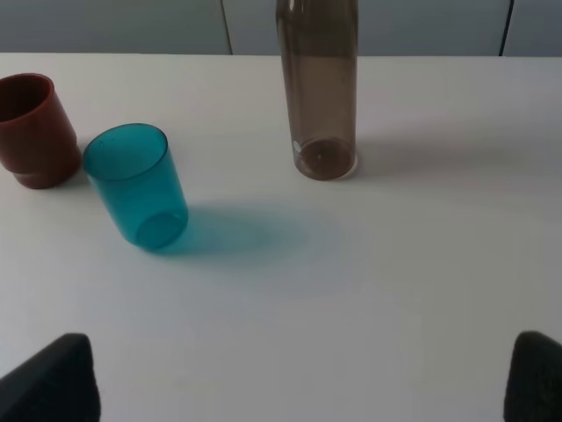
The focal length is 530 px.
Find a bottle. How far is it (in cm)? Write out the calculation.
Location: (317, 89)
Edges: (285, 90), (356, 90)
Span in pixels = 356 − 285 = 71 px
Actual span ≈ 5.9 cm
Distance from the camera = focal length × actual span ÷ span in pixels = 530 × 5.9 ÷ 71 = 44.0 cm
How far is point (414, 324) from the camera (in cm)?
40.9
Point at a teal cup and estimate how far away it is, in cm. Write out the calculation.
Location: (135, 185)
Edges: (111, 128), (174, 240)
Span in pixels = √((174 − 111)² + (240 − 128)²) = 129 px
Actual span ≈ 11.0 cm
Distance from the camera = focal length × actual span ÷ span in pixels = 530 × 11.0 ÷ 129 = 45.2 cm
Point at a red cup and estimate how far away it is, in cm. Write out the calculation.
Location: (31, 132)
Edges: (40, 75), (40, 188)
Span in pixels = 188 − 75 = 113 px
Actual span ≈ 11.0 cm
Distance from the camera = focal length × actual span ÷ span in pixels = 530 × 11.0 ÷ 113 = 51.6 cm
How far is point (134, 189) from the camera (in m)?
0.418
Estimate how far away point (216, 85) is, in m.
0.620
